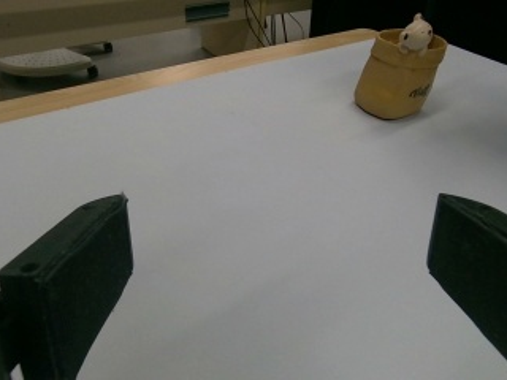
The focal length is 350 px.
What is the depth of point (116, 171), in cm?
29.9
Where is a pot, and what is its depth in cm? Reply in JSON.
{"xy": [396, 75], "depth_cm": 35.2}
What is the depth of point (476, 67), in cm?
51.0
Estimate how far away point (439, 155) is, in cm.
33.6
